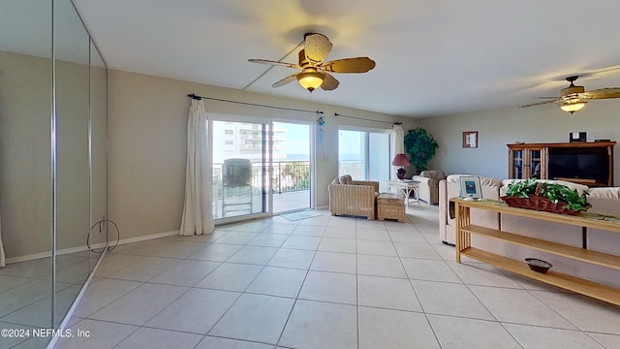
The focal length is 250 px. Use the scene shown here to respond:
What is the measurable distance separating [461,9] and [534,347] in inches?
100

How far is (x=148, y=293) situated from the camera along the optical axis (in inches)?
90.6

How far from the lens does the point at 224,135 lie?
15.0 ft

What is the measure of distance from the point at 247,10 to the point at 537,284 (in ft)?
12.0

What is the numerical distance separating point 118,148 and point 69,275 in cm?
202

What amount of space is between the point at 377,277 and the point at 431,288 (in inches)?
19.7

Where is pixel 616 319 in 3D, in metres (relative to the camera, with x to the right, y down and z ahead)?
(2.30, 1.09, 1.88)

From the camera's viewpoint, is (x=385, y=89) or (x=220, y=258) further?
(x=385, y=89)

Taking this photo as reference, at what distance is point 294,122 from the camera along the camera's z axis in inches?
215

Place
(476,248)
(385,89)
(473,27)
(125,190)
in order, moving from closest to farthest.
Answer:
(473,27) < (476,248) < (125,190) < (385,89)

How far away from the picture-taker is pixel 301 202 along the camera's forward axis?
596 centimetres

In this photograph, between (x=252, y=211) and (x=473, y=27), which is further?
(x=252, y=211)

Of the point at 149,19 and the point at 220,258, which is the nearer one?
the point at 149,19

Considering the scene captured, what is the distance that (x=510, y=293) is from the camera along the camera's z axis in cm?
227

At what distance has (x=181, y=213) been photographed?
4145 mm

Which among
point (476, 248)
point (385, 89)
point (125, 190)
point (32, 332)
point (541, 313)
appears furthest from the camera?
point (385, 89)

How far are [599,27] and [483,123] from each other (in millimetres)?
4774

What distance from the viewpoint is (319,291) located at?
233cm

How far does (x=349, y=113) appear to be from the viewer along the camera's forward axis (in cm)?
633

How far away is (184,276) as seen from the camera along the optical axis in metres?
2.62

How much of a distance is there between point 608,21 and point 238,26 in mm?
3384

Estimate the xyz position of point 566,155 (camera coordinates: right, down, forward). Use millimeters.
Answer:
(5381, -397, 5277)

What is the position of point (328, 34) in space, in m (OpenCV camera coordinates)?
(0.19, -1.41, 2.53)
